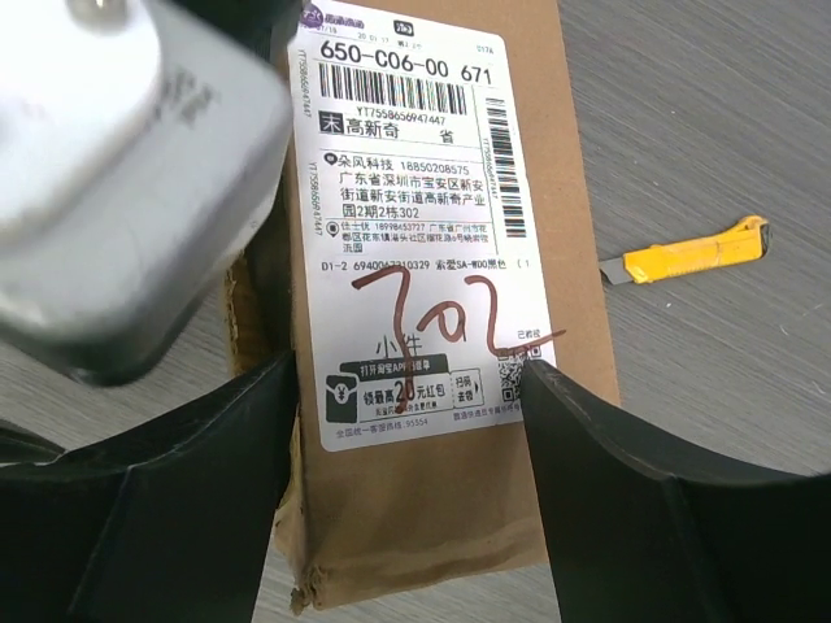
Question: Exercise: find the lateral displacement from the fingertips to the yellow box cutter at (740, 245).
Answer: right by 23.6 cm

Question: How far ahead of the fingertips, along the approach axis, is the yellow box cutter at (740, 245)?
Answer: 19.0 cm

